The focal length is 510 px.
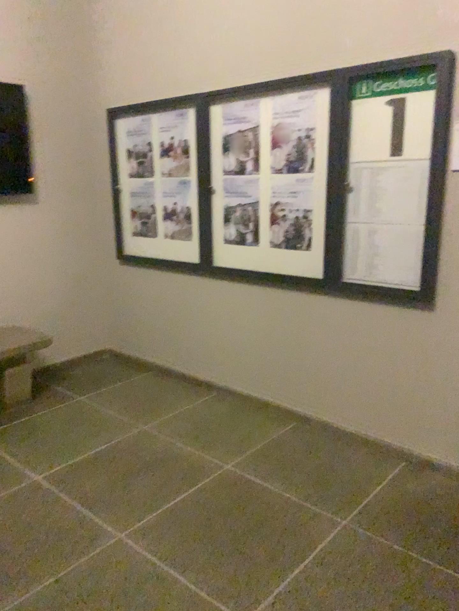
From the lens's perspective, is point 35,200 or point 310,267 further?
point 35,200

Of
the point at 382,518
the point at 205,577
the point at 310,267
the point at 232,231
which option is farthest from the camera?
the point at 232,231

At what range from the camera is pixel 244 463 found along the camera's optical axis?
8.65ft

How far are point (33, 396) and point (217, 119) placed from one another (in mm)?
2224

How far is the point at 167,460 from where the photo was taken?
266cm

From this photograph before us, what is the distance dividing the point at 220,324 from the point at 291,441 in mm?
1000

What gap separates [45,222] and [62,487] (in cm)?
208

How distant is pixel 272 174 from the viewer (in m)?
3.00

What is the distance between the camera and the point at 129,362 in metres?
4.09

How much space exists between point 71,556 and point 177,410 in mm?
1309

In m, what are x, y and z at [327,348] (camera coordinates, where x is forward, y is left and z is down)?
(2.95, -0.58, 0.29)

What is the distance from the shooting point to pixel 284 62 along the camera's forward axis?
2.81 meters

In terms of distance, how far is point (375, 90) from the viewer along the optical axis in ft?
8.13

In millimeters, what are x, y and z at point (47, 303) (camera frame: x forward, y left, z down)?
(3904, 1391, 33)

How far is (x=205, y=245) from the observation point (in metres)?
3.47

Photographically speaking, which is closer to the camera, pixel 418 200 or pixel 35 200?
pixel 418 200

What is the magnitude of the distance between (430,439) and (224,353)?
1.44m

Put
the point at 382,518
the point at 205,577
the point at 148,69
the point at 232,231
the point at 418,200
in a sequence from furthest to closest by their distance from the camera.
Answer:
the point at 148,69 > the point at 232,231 > the point at 418,200 > the point at 382,518 > the point at 205,577

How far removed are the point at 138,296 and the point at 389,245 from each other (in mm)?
2151

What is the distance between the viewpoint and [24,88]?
11.5 ft

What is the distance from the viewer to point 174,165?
11.6ft

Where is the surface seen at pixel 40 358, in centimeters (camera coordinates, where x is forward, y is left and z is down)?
(392, 145, 46)

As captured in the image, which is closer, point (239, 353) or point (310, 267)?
point (310, 267)
